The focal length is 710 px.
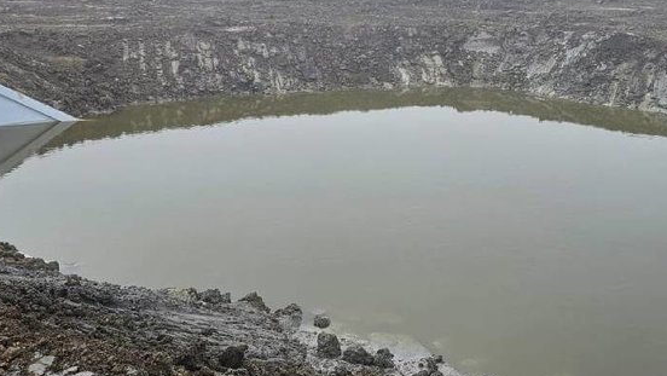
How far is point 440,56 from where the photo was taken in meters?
18.7

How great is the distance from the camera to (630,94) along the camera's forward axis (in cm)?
1619

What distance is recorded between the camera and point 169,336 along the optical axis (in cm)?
672

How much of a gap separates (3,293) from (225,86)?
1172cm

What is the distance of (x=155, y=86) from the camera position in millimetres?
17506

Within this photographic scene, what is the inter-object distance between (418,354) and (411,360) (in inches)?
7.8

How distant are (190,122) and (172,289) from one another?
25.2 feet

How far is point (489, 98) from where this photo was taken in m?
17.4

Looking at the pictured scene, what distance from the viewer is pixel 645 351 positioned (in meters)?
7.76

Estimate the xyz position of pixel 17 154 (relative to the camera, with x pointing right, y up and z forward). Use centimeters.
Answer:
(-617, 69, 1454)

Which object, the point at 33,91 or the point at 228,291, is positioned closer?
the point at 228,291

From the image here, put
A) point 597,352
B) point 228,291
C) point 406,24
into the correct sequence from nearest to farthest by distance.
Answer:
1. point 597,352
2. point 228,291
3. point 406,24

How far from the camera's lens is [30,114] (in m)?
15.7

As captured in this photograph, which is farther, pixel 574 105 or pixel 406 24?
pixel 406 24

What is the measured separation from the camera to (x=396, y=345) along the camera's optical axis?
8.17m

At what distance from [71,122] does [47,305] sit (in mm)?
10267

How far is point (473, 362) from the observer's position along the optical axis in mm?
7820

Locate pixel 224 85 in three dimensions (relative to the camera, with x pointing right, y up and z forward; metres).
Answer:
(-2.69, 2.57, 17.88)

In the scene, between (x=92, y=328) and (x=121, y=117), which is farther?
(x=121, y=117)

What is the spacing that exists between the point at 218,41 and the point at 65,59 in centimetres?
369

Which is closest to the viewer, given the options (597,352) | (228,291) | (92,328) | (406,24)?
(92,328)

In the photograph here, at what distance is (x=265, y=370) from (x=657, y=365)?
4.23m

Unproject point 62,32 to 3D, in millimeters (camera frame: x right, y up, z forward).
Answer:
(-7004, 4071, 18897)
